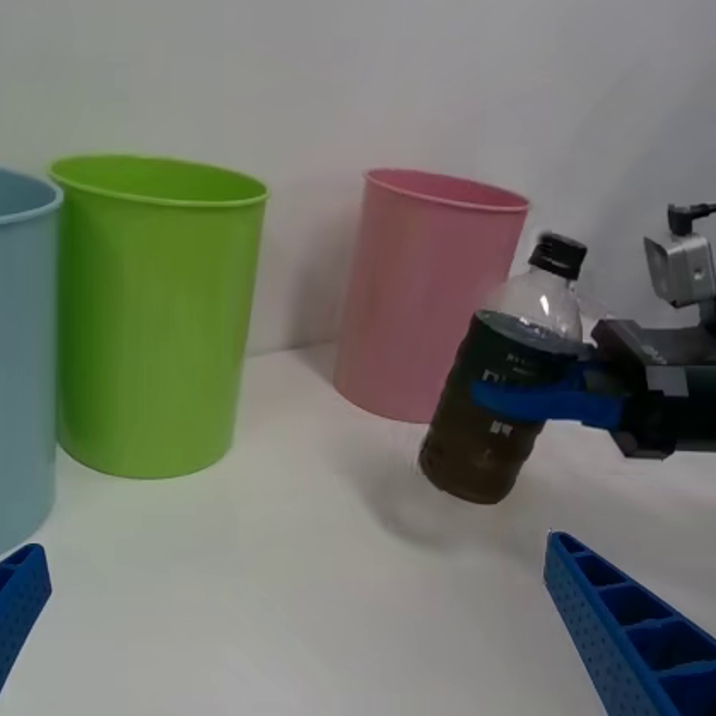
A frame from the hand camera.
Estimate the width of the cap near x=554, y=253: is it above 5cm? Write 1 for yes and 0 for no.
0
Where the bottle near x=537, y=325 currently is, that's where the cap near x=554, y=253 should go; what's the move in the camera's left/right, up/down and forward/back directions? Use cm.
1.2 left; 4.4 down; 0.4 back
